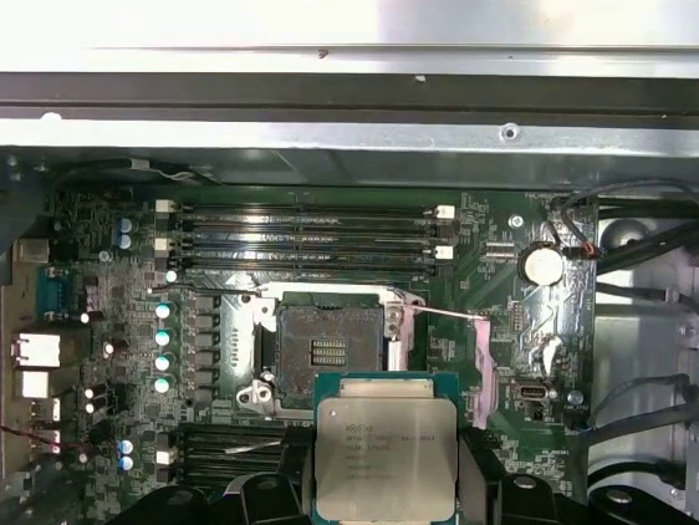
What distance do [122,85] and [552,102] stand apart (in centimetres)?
10.6

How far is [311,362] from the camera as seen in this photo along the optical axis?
272mm

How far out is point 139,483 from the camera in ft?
0.935

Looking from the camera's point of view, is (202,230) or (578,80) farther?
(202,230)

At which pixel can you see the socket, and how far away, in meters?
(327, 352), 0.271 meters

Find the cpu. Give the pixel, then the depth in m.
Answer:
(386, 458), 0.145 m

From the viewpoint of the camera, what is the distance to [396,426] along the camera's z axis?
0.477ft

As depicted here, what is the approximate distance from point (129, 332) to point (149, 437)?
0.061m

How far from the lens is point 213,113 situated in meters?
0.122

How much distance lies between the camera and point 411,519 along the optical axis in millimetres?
145

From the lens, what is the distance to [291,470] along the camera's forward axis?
0.119m

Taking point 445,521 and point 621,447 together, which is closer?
point 445,521

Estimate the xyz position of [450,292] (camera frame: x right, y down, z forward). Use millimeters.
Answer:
(55, 17, 269)

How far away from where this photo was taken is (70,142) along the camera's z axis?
0.413 feet

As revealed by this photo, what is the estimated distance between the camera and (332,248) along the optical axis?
0.887 ft

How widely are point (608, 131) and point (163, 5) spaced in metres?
0.276

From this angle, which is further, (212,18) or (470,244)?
(212,18)

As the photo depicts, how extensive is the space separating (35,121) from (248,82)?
57 millimetres

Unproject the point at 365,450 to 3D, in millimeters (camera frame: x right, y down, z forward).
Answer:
(5, 56, 145)
